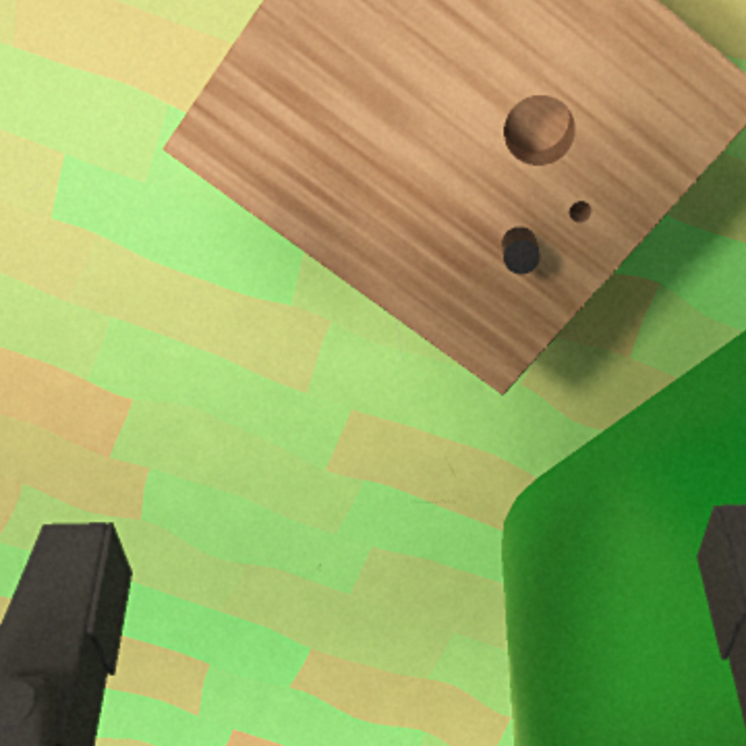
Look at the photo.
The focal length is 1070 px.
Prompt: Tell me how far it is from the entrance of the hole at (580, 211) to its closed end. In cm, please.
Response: 0.8

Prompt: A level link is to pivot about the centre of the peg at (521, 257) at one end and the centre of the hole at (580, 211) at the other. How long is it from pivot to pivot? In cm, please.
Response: 1.4

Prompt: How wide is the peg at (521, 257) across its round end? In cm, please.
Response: 0.7

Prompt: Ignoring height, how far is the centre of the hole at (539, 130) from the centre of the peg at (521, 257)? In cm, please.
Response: 2.4

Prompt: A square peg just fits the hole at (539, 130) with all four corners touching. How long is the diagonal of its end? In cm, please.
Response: 1.4

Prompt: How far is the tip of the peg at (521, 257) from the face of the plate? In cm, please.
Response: 0.9

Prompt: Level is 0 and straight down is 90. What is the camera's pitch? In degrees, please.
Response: 65

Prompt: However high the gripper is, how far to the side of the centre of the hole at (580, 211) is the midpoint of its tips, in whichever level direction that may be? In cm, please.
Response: 3.3

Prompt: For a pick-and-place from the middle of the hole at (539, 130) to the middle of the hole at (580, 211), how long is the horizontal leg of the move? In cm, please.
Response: 1.9

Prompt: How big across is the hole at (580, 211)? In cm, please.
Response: 0.5

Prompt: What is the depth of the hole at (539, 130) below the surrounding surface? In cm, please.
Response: 1.2

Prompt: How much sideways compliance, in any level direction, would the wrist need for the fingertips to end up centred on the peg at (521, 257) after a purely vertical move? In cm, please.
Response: 1.9

